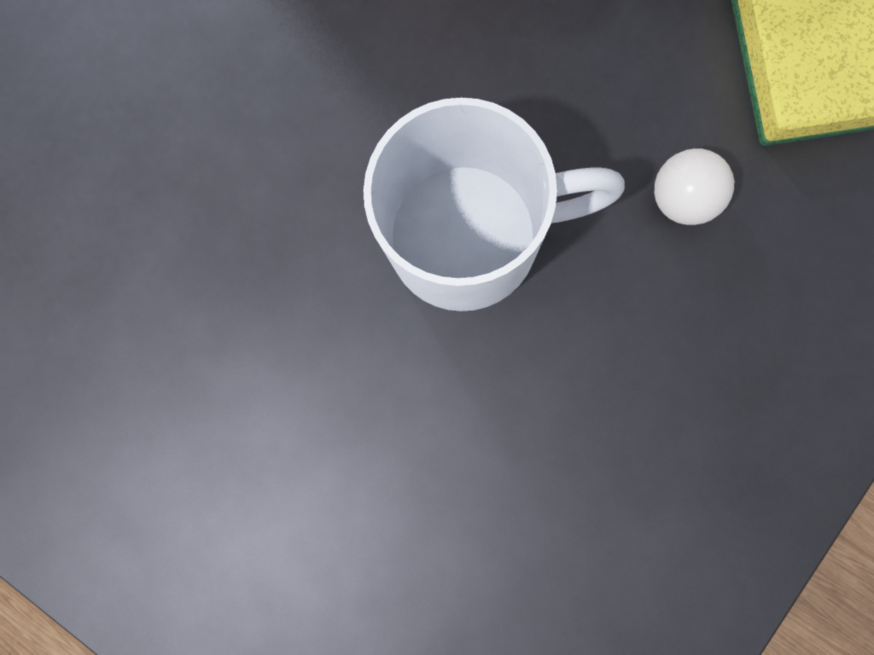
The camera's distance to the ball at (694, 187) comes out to 12.7 in.
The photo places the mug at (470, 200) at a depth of 14.2 in.
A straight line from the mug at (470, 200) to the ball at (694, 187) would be 4.5 in long.
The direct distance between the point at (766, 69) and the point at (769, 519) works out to 9.1 in.
